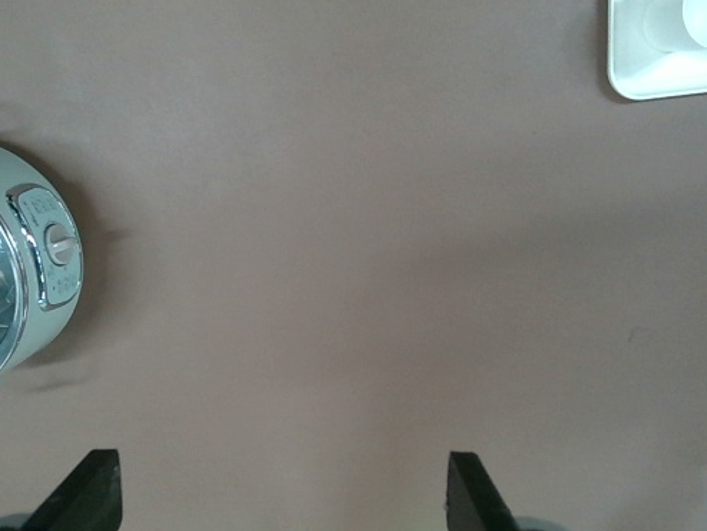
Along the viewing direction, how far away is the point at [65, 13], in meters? Around 0.546 meters
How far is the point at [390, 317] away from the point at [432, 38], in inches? Around 11.8 inches
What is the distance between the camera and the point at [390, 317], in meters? Around 0.633 meters
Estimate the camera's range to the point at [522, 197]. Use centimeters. Around 60.9 centimeters
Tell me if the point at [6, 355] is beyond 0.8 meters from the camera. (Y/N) N
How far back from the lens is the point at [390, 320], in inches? Around 25.0 inches
